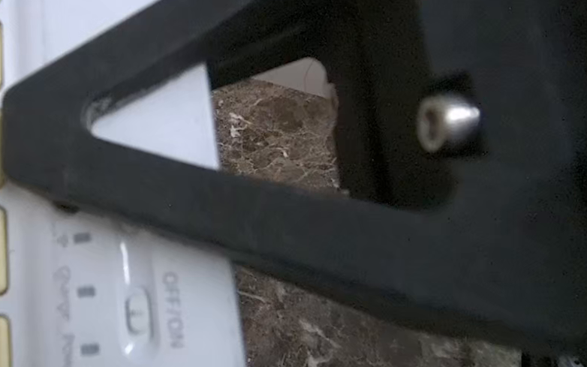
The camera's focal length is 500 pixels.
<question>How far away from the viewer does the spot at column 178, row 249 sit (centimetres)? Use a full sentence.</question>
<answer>In camera coordinates, the spot at column 178, row 249 has a depth of 7.7 cm.</answer>
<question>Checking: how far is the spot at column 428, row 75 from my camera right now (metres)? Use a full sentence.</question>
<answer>The range from the camera to the spot at column 428, row 75 is 0.069 m.</answer>
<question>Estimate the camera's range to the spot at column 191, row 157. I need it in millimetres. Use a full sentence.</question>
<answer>From the lens, the spot at column 191, row 157 is about 80 mm away.</answer>
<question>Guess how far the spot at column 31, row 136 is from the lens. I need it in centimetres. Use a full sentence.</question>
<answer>In this image, the depth of the spot at column 31, row 136 is roughly 7.0 cm.</answer>
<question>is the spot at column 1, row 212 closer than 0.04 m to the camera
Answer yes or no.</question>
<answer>No</answer>
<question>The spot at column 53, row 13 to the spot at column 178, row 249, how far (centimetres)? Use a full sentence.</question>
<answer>The direct distance between the spot at column 53, row 13 and the spot at column 178, row 249 works out to 4.6 cm.</answer>
